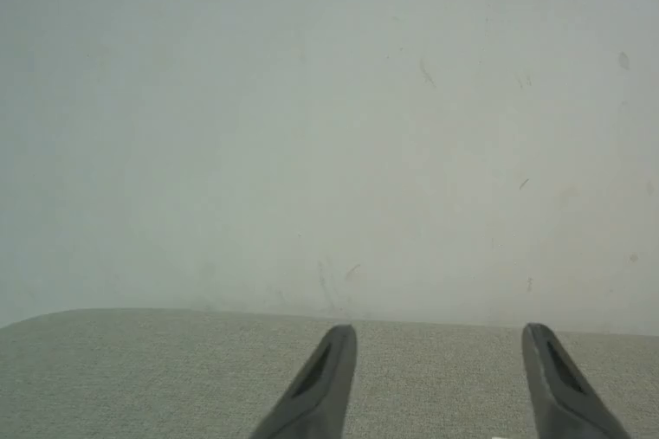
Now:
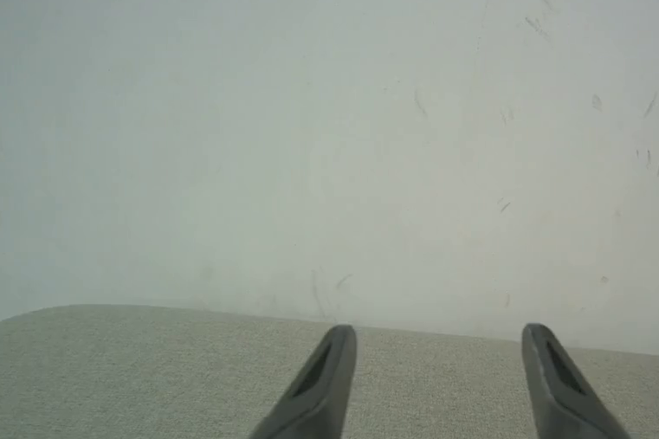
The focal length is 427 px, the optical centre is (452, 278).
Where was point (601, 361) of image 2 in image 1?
[637, 348]
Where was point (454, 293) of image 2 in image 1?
[471, 280]
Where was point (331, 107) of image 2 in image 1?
[328, 82]
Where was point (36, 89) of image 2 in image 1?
[13, 81]
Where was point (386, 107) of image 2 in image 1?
[389, 79]
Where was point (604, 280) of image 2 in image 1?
[633, 258]
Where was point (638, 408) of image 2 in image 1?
out of view
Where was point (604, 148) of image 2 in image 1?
[631, 113]
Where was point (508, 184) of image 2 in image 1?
[526, 159]
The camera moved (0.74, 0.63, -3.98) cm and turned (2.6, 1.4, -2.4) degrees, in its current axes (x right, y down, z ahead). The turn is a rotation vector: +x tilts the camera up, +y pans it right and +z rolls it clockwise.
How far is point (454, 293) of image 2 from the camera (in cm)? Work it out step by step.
Same point in image 1: (471, 280)
Lens distortion: small
With the camera's turn undone = (471, 280) rotated by (-2.6, -1.4, 2.4) degrees = (460, 300)
Shift in y = 300 - 293 = 7 px, too small to triangulate
Depth by eye ≈ 59.5 cm
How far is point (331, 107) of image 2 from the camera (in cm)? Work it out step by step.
Same point in image 1: (328, 82)
Lens distortion: small
With the camera's turn undone = (328, 82) rotated by (-2.6, -1.4, 2.4) degrees = (327, 99)
Shift in y = 99 - 107 = -8 px, too small to triangulate
Depth by eye ≈ 48.8 cm
